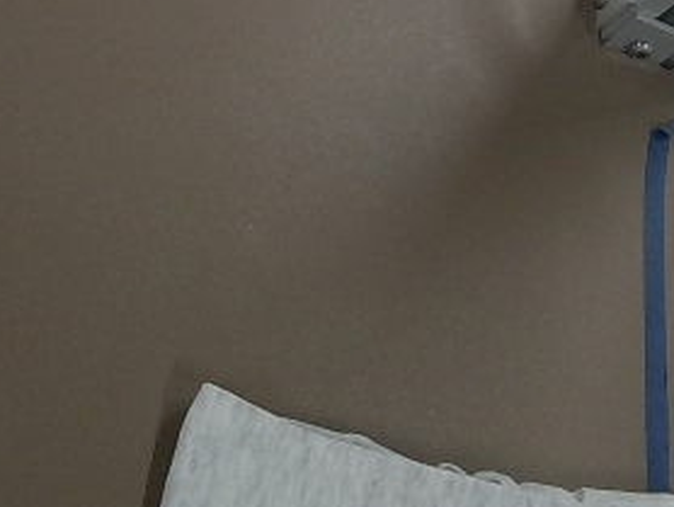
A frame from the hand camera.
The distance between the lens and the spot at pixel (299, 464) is 33.3cm.
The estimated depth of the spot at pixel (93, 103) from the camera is 34.8cm.
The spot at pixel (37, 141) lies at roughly 33.5cm from the camera.
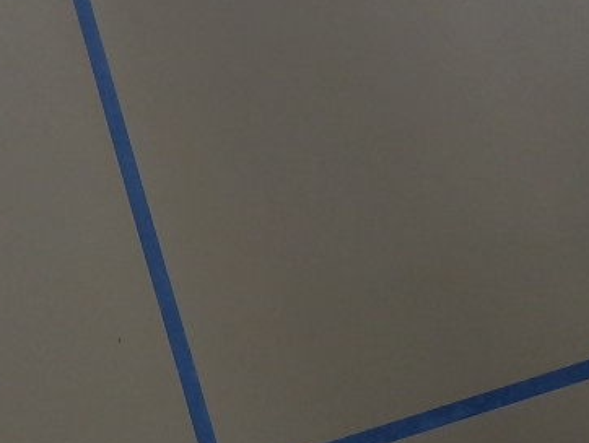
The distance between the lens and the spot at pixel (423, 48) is 45.4cm.
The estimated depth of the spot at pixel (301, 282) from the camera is 43.6cm.
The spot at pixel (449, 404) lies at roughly 42.3cm from the camera.
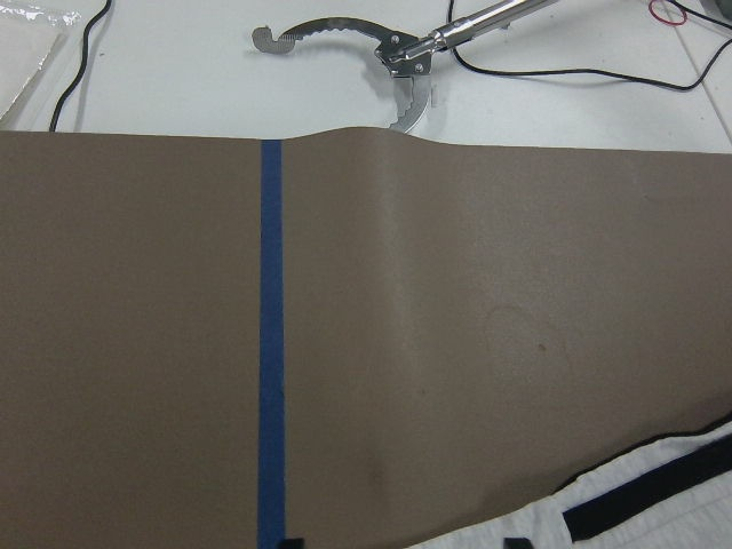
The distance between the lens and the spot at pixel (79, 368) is 21.1cm.
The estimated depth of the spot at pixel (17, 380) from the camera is 20.5cm.
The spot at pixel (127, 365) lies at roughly 21.4cm from the camera.
